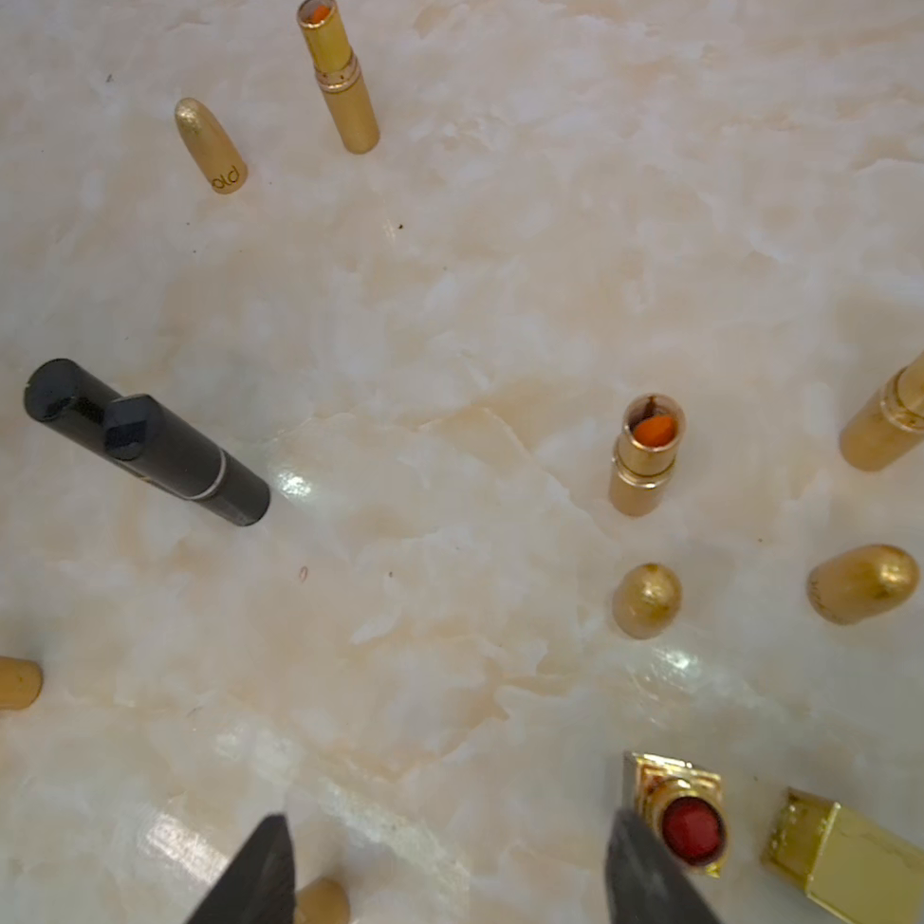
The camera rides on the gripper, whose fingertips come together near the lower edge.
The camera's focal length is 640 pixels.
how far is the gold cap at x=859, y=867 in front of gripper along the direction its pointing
3.8 centimeters
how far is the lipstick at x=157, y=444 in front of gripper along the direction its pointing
11.2 centimeters
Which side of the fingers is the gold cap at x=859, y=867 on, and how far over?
9.9 centimeters right
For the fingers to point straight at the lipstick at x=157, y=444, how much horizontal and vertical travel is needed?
8.8 centimeters left, 1.6 centimeters up
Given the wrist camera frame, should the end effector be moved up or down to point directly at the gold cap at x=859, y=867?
Down
